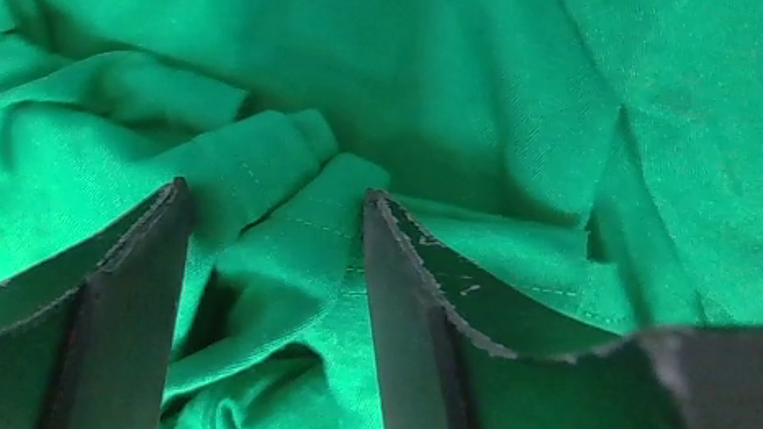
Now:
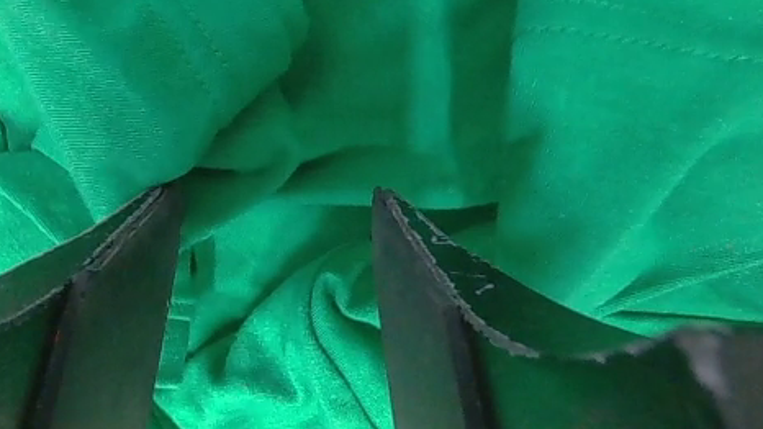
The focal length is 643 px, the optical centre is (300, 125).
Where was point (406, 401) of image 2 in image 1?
on the gripper
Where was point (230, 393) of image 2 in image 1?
out of view
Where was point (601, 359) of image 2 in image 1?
on the gripper
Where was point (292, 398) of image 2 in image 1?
out of view
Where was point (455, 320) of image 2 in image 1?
on the gripper
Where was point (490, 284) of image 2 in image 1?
on the gripper
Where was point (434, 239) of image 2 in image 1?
on the gripper
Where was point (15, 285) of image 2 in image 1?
on the gripper
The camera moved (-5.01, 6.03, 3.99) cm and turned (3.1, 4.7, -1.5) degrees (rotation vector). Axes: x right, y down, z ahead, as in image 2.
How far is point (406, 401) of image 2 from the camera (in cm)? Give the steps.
Same point in image 1: it moves with the camera, so can't triangulate
Depth by eye: about 10.3 cm
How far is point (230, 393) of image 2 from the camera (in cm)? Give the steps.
Same point in image 1: out of view, so can't triangulate
Depth by eye: about 18.6 cm
